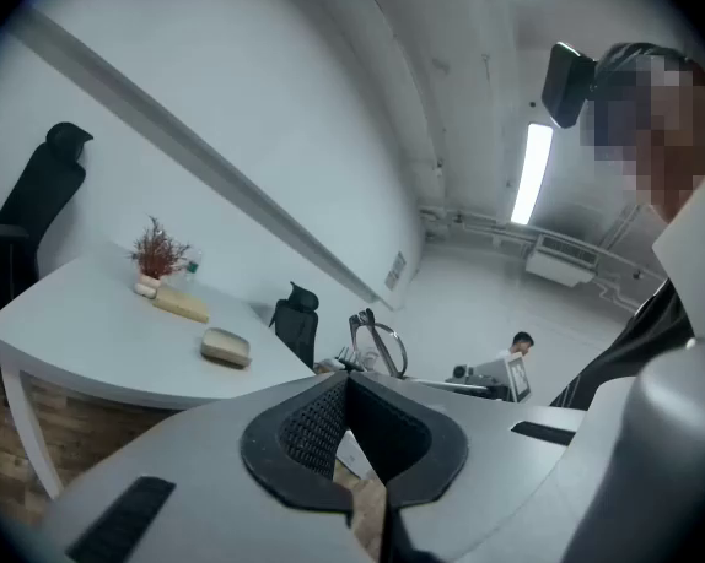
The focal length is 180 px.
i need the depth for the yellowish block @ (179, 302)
53 cm
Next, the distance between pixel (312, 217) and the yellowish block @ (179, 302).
107 cm
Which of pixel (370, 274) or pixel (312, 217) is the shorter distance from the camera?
pixel (312, 217)
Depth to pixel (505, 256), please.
264 cm
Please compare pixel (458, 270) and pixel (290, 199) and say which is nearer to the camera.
pixel (290, 199)
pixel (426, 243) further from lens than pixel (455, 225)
yes
